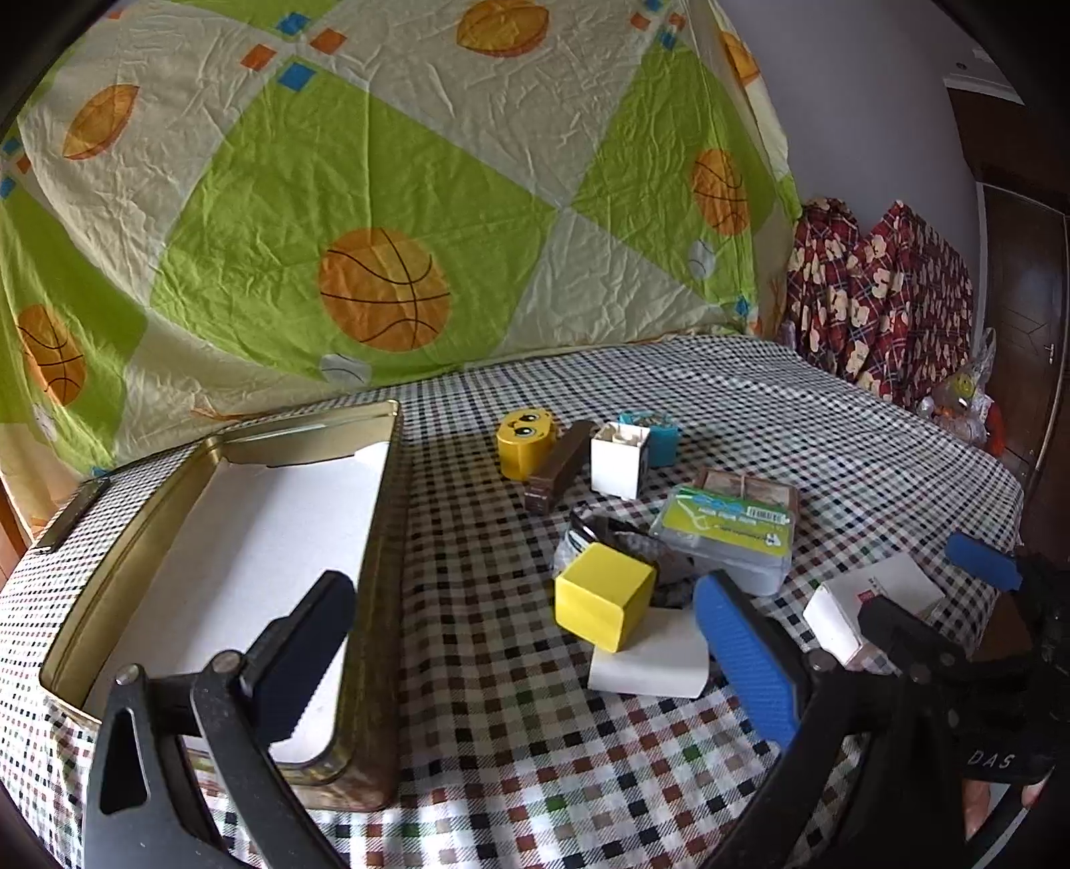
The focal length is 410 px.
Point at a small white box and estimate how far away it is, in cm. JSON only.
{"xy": [618, 448], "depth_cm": 24.5}
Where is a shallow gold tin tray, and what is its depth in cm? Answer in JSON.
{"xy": [354, 777], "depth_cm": 8.8}
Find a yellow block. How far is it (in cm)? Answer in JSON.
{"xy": [603, 592], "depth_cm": 13.3}
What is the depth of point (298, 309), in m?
0.40
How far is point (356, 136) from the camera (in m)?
0.33
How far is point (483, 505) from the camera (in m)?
0.27
